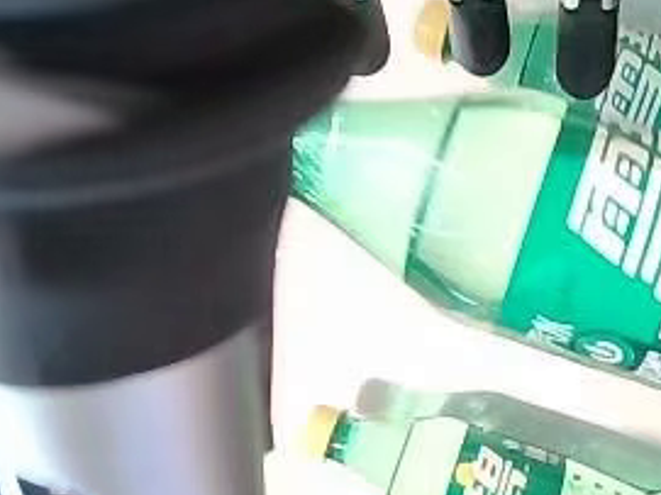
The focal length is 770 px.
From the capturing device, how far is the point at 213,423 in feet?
0.235

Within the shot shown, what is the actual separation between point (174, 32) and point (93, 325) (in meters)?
0.023

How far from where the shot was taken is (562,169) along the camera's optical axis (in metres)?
0.142

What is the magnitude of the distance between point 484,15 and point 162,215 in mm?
117

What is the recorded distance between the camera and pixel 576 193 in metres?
0.141

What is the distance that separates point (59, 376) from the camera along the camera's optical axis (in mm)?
65

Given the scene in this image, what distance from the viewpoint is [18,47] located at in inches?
2.09

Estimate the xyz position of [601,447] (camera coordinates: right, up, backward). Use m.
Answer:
(0.162, -0.121, -0.445)

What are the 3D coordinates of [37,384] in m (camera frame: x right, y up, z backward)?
(-0.022, -0.011, -0.065)

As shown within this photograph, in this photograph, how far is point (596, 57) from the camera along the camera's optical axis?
159mm

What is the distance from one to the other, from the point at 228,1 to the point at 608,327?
111 millimetres

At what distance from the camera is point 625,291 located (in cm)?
14.0

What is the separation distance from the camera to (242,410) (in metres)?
0.074

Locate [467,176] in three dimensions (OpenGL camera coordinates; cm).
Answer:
(2.6, 1.4, -14.6)

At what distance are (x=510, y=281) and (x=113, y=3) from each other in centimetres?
10.7

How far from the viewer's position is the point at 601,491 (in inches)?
16.03

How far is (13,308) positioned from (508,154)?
0.340 feet
